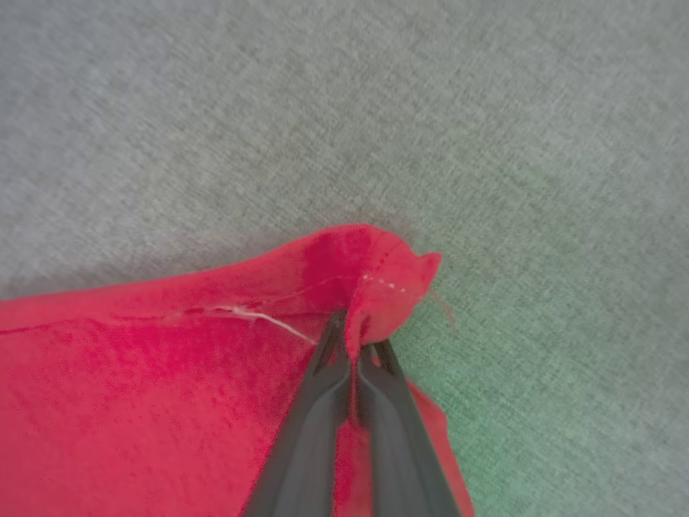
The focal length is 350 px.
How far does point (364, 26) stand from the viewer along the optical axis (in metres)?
0.090

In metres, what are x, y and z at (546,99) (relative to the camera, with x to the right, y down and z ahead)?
(0.050, -0.039, 0.088)

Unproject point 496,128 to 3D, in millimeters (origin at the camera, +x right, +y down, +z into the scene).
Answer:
(37, -32, 89)

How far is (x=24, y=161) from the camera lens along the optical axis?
0.095 meters

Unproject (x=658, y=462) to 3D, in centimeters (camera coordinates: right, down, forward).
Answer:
(8.4, 5.5, 8.6)

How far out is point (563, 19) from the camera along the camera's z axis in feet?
0.292

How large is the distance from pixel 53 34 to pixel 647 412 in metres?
0.185

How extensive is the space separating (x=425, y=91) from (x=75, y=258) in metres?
0.100

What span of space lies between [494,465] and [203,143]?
114mm

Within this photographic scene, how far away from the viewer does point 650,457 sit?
0.086m

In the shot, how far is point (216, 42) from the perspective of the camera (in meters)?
0.092

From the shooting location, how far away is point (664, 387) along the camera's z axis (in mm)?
86

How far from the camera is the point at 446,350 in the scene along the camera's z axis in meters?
0.091

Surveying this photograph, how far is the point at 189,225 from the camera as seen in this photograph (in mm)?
93

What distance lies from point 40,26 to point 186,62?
0.137 feet

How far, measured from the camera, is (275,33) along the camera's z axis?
0.091 m

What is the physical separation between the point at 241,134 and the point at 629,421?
125 millimetres
